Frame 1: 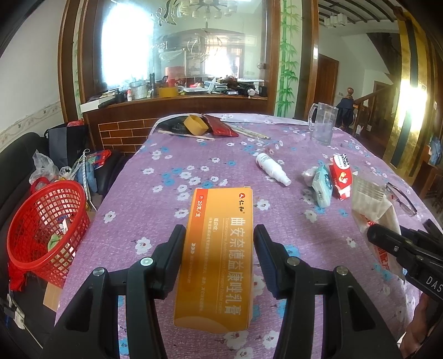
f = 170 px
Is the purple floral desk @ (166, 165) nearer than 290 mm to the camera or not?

No.

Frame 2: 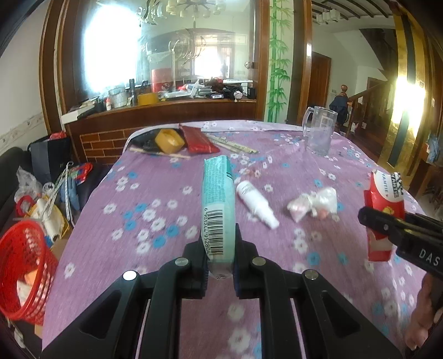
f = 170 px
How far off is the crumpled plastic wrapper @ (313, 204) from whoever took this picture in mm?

256

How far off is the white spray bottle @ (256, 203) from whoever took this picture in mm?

258

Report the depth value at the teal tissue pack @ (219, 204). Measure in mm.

95

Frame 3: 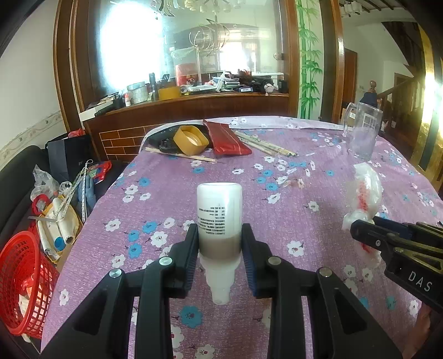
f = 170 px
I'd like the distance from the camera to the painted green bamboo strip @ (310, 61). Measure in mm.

635

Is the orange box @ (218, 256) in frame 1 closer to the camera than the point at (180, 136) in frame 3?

Yes.

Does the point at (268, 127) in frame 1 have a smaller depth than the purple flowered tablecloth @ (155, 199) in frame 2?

No.

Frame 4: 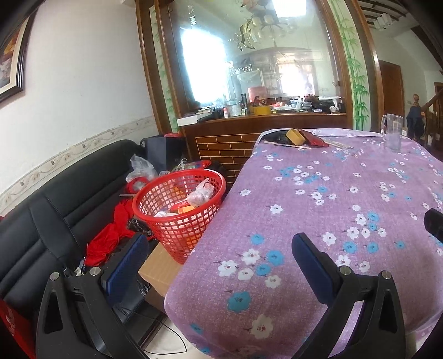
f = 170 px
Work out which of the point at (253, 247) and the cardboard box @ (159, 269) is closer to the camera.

point at (253, 247)

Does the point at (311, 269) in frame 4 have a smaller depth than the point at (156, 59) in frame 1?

Yes.

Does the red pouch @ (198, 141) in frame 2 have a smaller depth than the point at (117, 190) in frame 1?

No.

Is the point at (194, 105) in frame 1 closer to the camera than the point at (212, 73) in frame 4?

Yes.

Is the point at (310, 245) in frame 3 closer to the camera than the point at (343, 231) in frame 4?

Yes.

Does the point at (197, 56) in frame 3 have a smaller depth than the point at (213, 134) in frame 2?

No.

